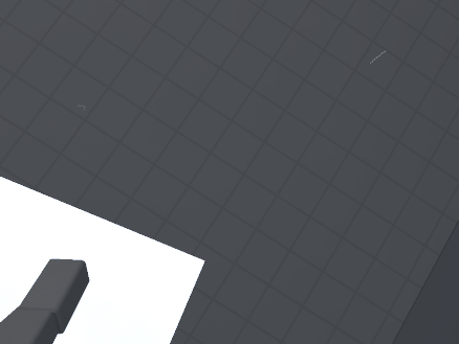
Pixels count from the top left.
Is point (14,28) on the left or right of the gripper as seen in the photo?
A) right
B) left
B
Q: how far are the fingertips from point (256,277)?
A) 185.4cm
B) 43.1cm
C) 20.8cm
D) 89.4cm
C
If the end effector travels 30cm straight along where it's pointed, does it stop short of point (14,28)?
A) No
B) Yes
A
